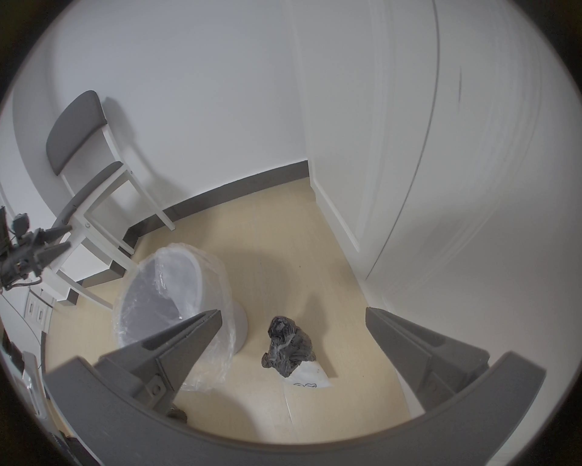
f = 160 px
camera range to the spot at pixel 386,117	123mm.
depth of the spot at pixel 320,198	500mm.
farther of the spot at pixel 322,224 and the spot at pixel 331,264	The spot at pixel 322,224.
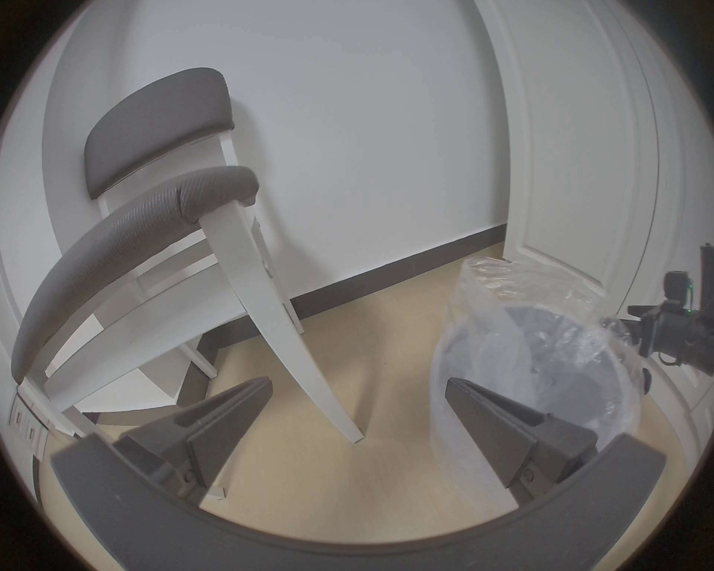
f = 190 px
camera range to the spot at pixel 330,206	524mm.
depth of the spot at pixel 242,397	67mm.
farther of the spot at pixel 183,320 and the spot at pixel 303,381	The spot at pixel 303,381.
